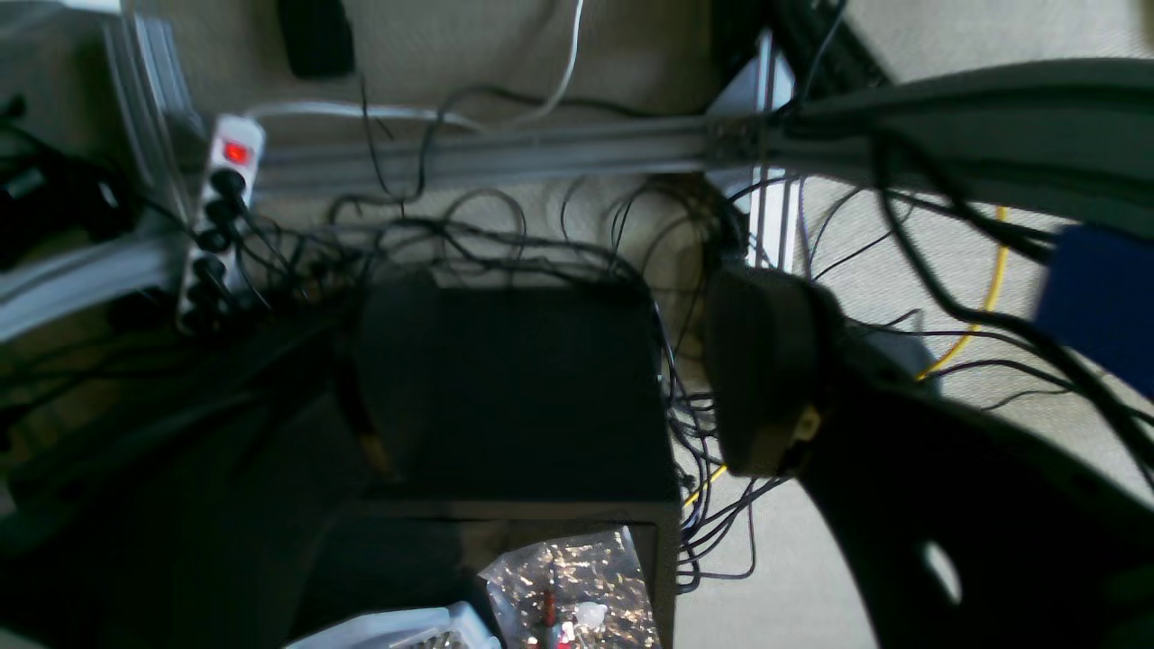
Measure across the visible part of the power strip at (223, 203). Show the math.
True size ≈ 29.8 cm
Edge pixels: (204, 335), (236, 116)
Size in the image = √((236 − 204)² + (335 − 116)²) = 221 px
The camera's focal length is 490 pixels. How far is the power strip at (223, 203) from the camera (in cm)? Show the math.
Distance = focal length × true size / size in the image = 490 × 29.8 / 221 = 66.1 cm
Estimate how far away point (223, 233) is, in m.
0.646
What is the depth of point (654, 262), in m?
0.722
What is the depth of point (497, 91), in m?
0.649
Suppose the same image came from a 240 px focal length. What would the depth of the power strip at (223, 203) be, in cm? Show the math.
Distance = focal length × true size / size in the image = 240 × 29.8 / 221 = 32.4 cm
